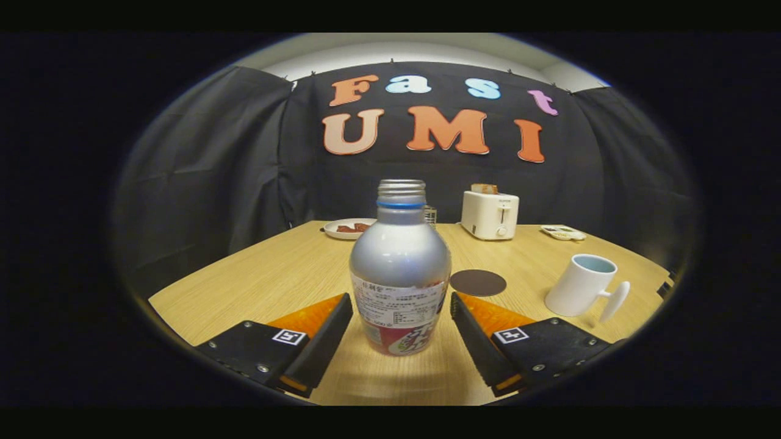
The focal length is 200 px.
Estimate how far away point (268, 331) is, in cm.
7.2
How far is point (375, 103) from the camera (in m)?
0.762
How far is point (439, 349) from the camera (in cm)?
16.3
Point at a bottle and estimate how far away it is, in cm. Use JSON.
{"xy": [399, 256], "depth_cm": 11.7}
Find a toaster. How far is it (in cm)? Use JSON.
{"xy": [489, 209], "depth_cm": 49.6}
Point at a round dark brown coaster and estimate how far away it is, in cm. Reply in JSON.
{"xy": [476, 282], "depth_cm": 30.4}
